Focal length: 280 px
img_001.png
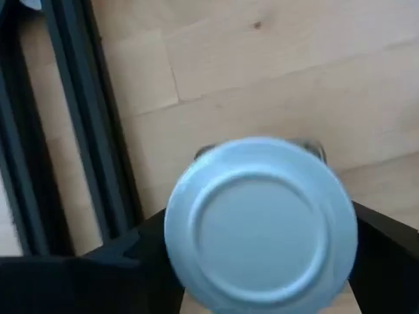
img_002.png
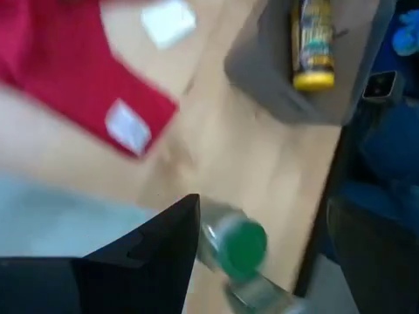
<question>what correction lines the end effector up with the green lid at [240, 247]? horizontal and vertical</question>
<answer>0.003 metres left, then 0.079 metres down</answer>
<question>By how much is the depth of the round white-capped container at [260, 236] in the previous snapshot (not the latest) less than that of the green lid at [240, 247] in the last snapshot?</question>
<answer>0.149 metres</answer>
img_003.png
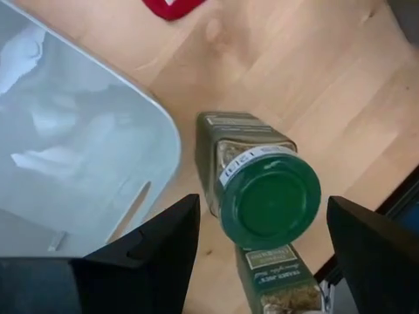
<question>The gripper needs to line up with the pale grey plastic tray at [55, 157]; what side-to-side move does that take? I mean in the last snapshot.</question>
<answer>0.132 metres left</answer>
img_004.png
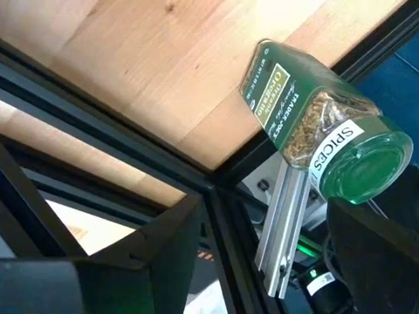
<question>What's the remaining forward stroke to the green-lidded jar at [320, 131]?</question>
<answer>0.027 metres</answer>
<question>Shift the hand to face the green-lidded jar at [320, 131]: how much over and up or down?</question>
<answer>0.030 metres right, then 0.024 metres up</answer>
